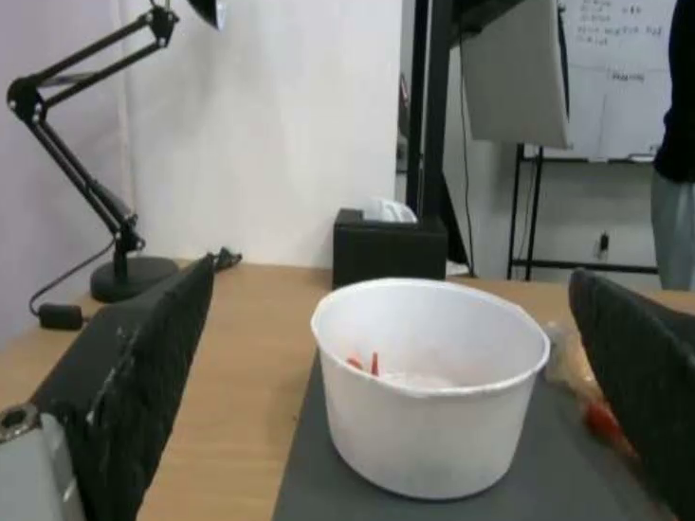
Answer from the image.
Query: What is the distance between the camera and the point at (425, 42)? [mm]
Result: 1152 mm
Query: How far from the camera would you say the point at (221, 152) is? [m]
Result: 0.926 m
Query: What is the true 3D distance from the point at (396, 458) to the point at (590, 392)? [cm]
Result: 28.0 cm
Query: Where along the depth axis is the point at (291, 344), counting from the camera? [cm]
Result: 65.8 cm
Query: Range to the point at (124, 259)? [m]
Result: 0.795 m
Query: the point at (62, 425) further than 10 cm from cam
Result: nope
